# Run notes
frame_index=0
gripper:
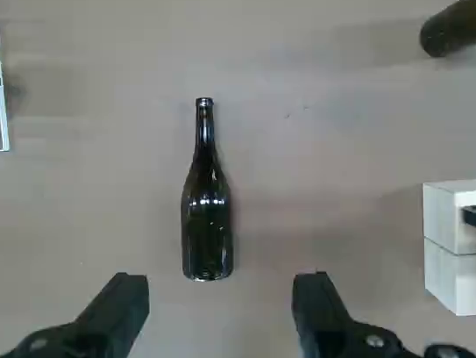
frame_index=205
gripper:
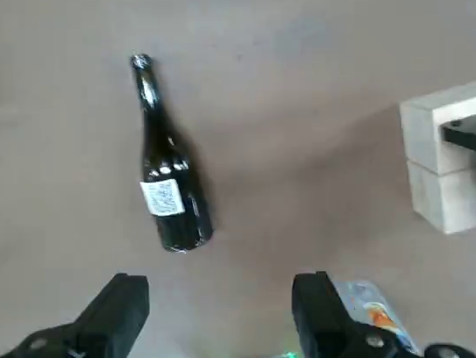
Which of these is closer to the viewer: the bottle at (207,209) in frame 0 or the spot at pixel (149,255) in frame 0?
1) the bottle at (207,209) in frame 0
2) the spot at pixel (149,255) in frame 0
1
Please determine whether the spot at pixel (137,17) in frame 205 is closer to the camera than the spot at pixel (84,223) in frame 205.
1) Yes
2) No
1
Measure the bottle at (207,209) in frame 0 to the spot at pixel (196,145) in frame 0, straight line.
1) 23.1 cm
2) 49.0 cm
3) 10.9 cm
3
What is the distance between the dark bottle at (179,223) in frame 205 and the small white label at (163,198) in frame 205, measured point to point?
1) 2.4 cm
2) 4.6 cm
2
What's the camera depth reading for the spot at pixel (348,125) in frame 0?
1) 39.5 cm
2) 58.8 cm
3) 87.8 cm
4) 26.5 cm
2
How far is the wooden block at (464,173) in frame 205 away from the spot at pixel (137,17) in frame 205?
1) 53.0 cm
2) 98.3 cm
1
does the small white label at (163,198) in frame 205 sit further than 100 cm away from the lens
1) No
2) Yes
1
